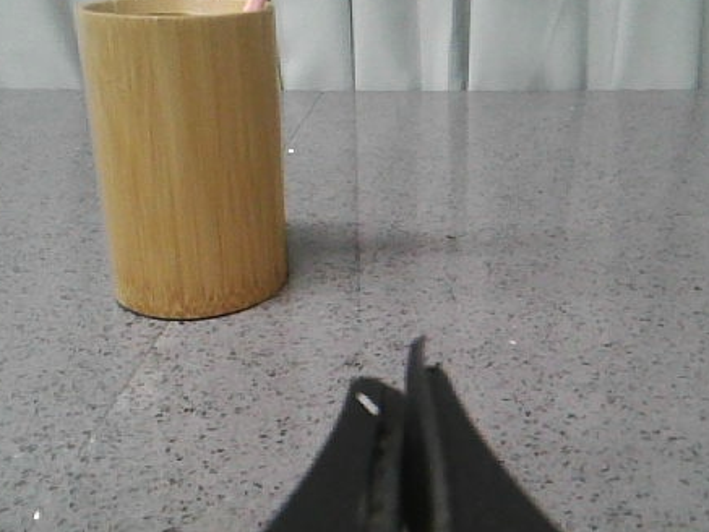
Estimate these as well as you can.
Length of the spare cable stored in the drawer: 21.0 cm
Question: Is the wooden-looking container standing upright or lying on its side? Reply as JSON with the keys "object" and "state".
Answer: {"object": "wooden-looking container", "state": "upright"}

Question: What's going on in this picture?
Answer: A dark gripper points out over a speckled grey surface where a tan, wooden-looking cup stands near a pale, ridged backdrop.

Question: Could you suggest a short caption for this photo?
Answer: Bamboo-like cup on speckled stone

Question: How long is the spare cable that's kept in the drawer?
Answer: 21.0 cm

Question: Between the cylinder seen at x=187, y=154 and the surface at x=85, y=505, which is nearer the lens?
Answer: The surface at x=85, y=505

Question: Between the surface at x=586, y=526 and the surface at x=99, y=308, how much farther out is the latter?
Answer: 13.5 cm

